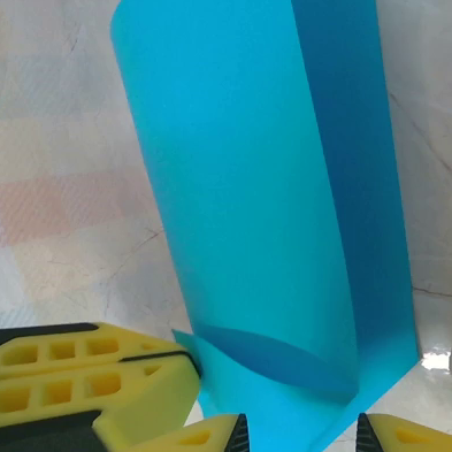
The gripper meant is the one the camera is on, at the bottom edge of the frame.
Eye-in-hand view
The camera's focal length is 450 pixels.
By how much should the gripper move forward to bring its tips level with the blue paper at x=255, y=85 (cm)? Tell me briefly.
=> 3.4 cm from the fingertips.
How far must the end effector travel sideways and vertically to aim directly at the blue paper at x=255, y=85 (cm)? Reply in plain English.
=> 1.0 cm to the left and 6.5 cm up, then it's aligned.
